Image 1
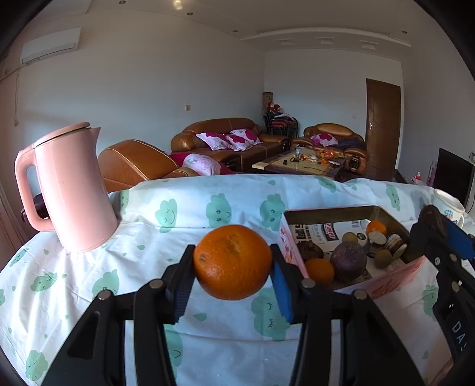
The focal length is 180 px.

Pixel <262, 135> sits 3.4 m from the camera.
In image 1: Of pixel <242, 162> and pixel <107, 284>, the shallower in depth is pixel <107, 284>.
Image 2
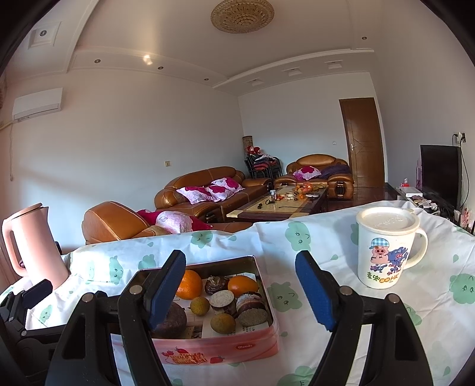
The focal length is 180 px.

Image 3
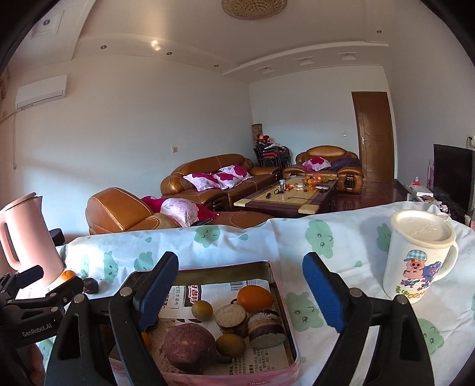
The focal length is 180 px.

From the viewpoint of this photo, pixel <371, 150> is 3.2 m away.
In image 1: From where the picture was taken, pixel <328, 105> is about 3.3 m away.
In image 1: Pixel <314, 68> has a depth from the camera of 3.1 m.
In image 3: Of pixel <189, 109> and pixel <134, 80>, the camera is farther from pixel <189, 109>.
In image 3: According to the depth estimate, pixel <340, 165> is 3.0 m from the camera.
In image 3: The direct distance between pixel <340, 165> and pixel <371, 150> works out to 1.1 m.
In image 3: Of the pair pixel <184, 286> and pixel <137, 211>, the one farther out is pixel <137, 211>.
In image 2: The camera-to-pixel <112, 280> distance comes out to 0.3 m.
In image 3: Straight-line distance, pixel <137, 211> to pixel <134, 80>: 2.3 m.
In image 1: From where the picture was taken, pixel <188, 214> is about 0.3 m away.
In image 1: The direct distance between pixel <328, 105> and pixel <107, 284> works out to 4.6 m.
